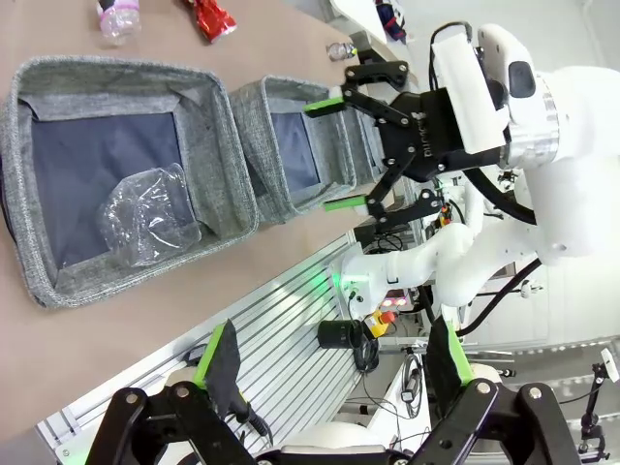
- What is the direct line distance between the spot at (51, 313) and the spot at (528, 351), in mm? A rough figure will do.
- approx. 4561 millimeters
- What is the distance between the spot at (316, 300) and the spot at (568, 385), measured point to point, in mm? A rough figure will do.
- approx. 3590 millimeters
- distance camera the spot at (558, 323)
Report lengths in mm. A rough figure will do.
- approx. 3303 millimeters
- How far back from the spot at (51, 313) is the spot at (316, 300) along the optical axis, in mm? A rough figure will do.
- approx. 677 millimeters
- distance camera the spot at (47, 260)
Report lengths in mm. A rough figure will do.
- approx. 274 millimeters
- The spot at (528, 351) or the spot at (92, 224), farther from camera?
- the spot at (528, 351)
- What's the camera depth reading for the spot at (568, 385), in mm? A rough figure will do.
- approx. 2831 millimeters
- So how far is the spot at (47, 260) from the spot at (558, 323), in mm? A rough figure will do.
- approx. 4430 millimeters
